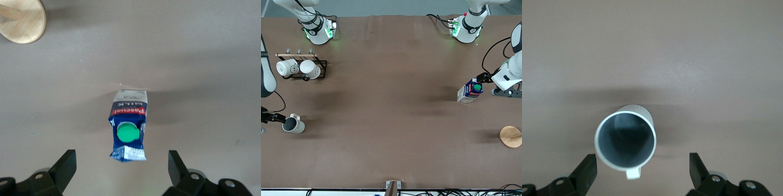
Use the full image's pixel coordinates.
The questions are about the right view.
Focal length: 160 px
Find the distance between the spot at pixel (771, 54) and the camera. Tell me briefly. The distance from the camera to the spot at pixel (771, 54) is 29.8cm.
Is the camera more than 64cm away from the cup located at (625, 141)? No.
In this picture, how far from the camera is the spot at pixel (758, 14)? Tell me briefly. From the lens, the spot at pixel (758, 14) is about 29.1cm away.
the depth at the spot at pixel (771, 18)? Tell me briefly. Relative to the camera, the spot at pixel (771, 18) sits at a depth of 29.2cm.
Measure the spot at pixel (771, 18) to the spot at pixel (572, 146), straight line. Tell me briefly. The distance from the spot at pixel (771, 18) to the spot at pixel (572, 146) is 45.2cm.
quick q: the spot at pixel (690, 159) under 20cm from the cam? Yes.
